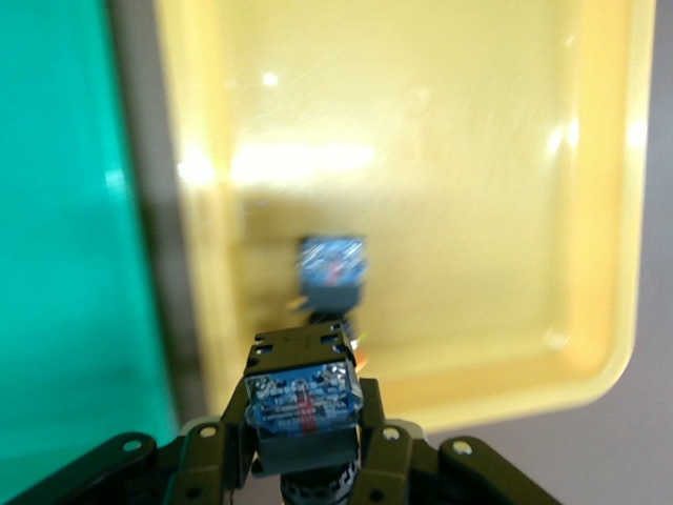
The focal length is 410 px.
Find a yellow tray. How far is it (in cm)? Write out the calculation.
Pixel: (468, 136)
Endpoints: (184, 214), (639, 214)
Span in the image = 639 - 184 = 455 px
Real span ≈ 27.3 cm
Distance from the camera = focal length · real span / span in the image = 410 · 27.3 / 455 = 24.6 cm
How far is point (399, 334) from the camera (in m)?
0.266
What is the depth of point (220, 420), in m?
0.126
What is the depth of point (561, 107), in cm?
26.0
